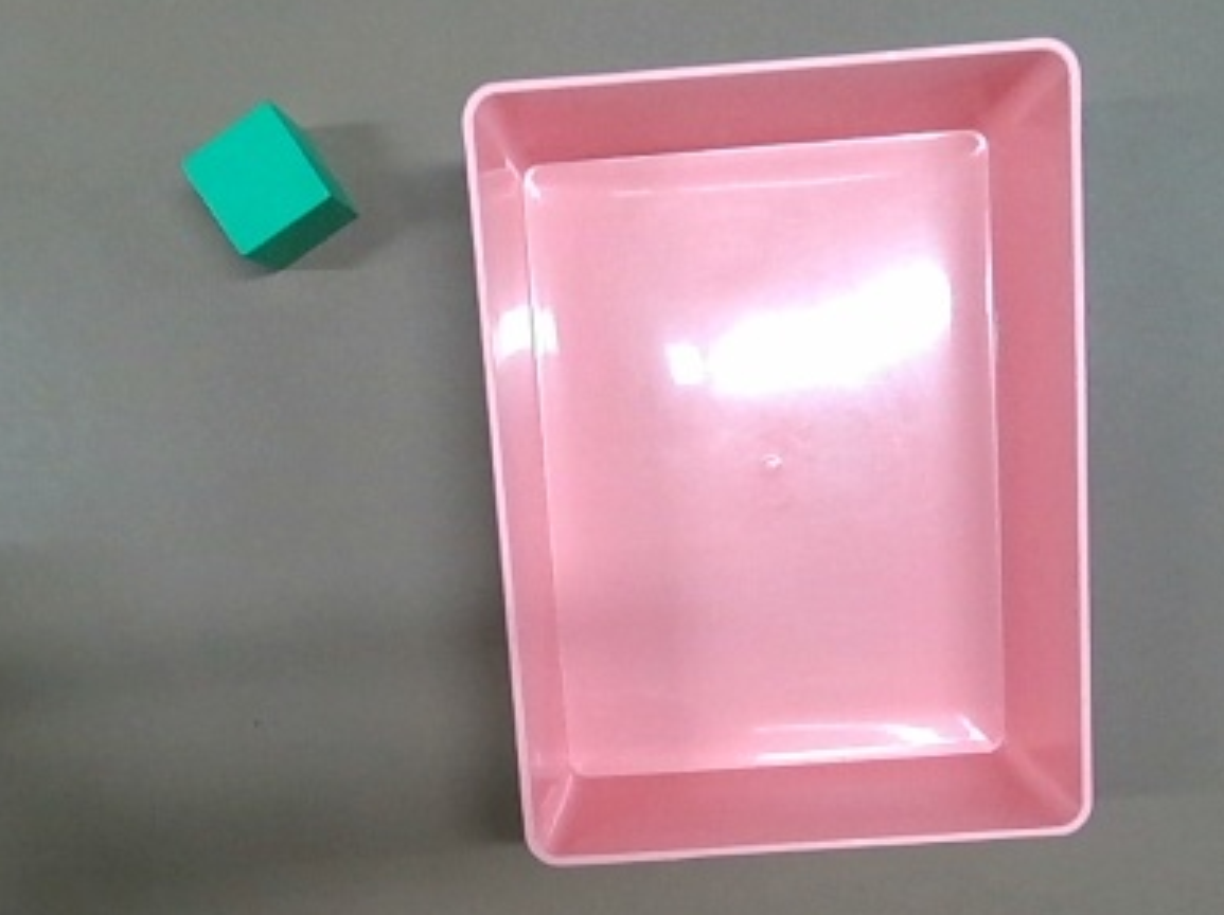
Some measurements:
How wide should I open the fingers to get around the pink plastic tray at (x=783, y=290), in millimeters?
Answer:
243
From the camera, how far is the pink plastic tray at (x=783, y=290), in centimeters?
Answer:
58
